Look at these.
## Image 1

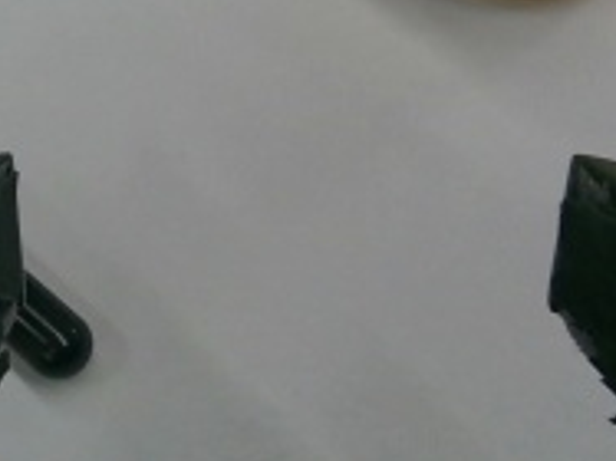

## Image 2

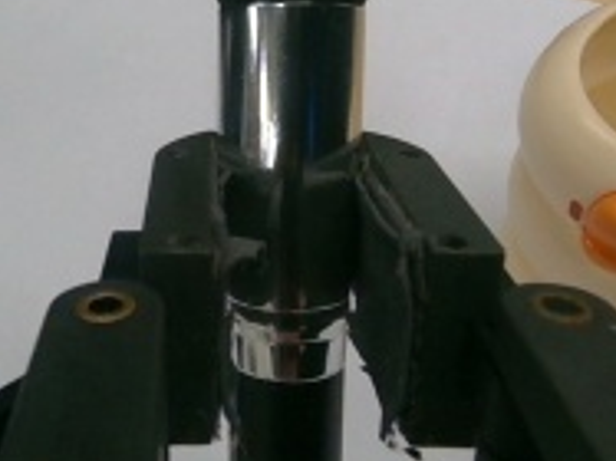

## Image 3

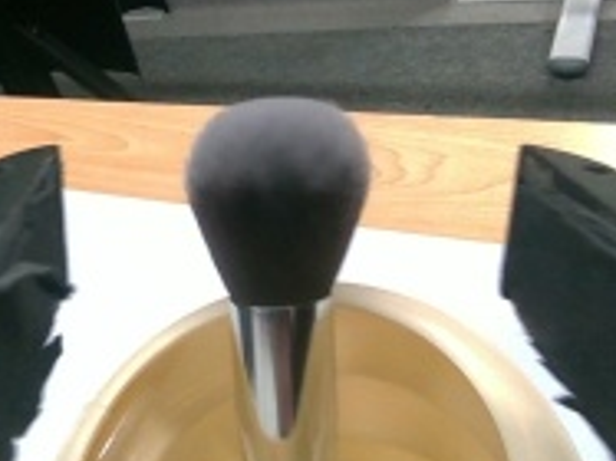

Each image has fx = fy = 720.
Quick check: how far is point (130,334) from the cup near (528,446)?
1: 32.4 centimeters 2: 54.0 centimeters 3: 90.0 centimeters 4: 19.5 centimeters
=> 4
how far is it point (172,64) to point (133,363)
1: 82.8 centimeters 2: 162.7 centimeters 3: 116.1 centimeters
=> 2
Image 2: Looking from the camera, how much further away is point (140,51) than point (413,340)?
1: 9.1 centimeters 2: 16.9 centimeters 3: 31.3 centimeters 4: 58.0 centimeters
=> 3
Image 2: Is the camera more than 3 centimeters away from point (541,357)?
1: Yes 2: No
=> 1
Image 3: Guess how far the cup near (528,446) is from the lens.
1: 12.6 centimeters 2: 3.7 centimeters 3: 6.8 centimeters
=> 1
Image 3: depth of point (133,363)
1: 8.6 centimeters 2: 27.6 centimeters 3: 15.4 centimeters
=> 3
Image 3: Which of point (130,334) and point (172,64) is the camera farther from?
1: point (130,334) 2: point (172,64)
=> 2
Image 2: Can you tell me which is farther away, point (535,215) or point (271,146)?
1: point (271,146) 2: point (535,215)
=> 2
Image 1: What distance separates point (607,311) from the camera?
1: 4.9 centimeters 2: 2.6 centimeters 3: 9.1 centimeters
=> 3
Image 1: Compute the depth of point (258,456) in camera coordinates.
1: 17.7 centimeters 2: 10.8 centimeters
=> 1
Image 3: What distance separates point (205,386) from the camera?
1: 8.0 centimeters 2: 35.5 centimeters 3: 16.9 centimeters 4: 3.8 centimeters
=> 3
